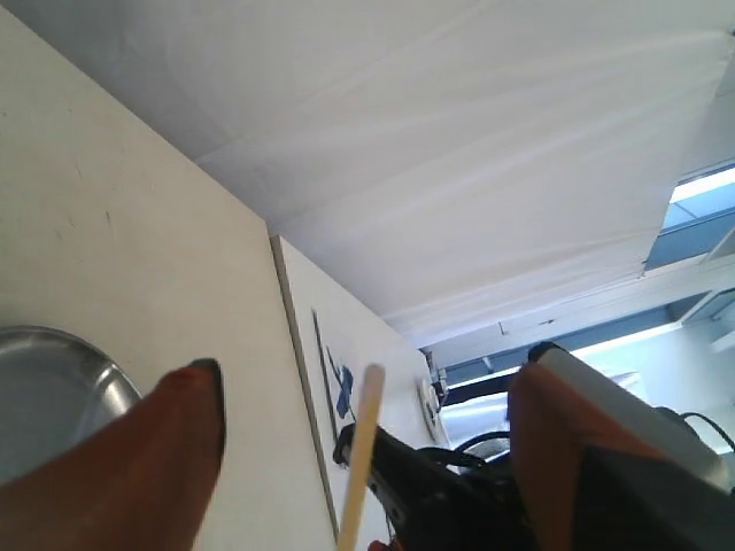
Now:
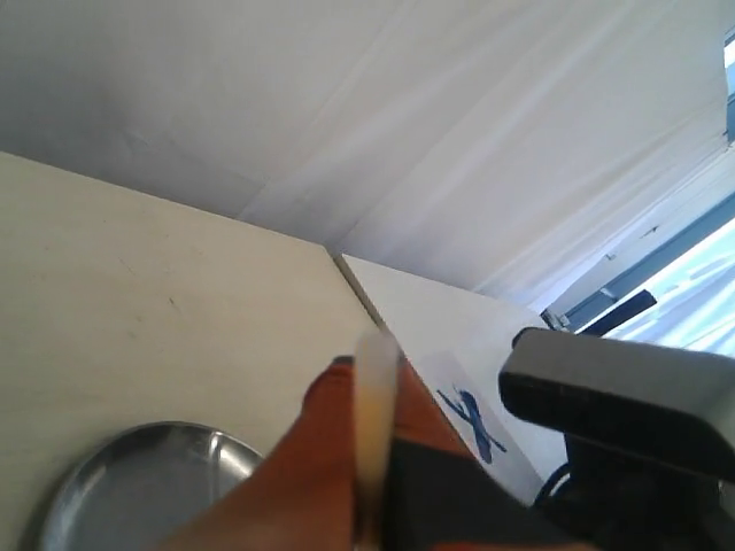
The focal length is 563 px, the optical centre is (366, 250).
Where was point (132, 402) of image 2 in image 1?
[36, 301]
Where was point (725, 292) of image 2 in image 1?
hidden
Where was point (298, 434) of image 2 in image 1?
on the gripper
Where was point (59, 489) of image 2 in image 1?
out of view
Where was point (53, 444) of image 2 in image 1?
out of view
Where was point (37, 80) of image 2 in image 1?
out of view
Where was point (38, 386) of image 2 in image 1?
out of view
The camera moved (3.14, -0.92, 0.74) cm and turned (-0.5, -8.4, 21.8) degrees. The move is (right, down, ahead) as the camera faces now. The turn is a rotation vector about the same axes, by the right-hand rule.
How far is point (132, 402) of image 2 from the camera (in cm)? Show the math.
Match in image 1: (36, 301)
Lens distortion: small
With the camera's turn undone = (36, 301) rotated by (0.5, 8.4, -21.8) degrees = (175, 389)
Shift in x = 175 - 132 = 43 px
Pixels from centre = 175 - 366 = -191 px
Depth = (focal length * move right - pixels from centre * move ahead) / shift = (563 * 3.14 - (-191) * 0.74) / 43 = (1767.82 - (-141.34)) / 43 = 1909.16 / 43 = 44.4 cm
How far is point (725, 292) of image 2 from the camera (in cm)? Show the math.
Match in image 1: hidden, so can't triangulate
Estimated depth: about 268.0 cm
